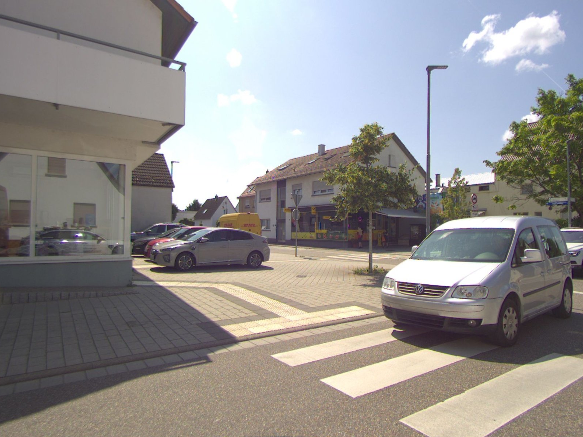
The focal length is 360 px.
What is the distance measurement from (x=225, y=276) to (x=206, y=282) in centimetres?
119

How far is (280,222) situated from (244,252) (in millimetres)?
26822

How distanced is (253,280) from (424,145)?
659cm

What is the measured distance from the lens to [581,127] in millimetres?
22292

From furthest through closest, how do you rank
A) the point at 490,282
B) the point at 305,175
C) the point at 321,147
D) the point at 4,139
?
the point at 321,147
the point at 305,175
the point at 4,139
the point at 490,282

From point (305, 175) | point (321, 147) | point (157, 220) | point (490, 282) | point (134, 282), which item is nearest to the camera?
point (490, 282)

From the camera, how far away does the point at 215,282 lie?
918 cm

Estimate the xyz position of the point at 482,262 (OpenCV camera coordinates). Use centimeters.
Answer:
(276, 61, 524)

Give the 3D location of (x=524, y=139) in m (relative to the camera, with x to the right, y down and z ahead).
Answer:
(14.76, -4.81, 23.14)

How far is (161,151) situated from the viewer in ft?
80.6

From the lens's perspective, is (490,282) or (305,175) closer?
(490,282)

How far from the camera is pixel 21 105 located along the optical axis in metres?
6.45

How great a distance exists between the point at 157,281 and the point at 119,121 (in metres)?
3.91

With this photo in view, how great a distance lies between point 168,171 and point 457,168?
18.8m

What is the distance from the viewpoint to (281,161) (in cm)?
4643

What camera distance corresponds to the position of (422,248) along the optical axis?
6390 mm

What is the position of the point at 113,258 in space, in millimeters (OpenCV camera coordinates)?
(-4318, 935, 8611)

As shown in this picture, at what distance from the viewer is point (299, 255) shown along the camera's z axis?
19.6m

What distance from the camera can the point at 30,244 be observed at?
768cm

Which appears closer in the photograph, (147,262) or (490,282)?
(490,282)

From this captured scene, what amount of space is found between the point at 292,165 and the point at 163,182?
18.5 metres

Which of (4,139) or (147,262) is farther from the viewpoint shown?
(147,262)

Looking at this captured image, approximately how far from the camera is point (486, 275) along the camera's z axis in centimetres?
487
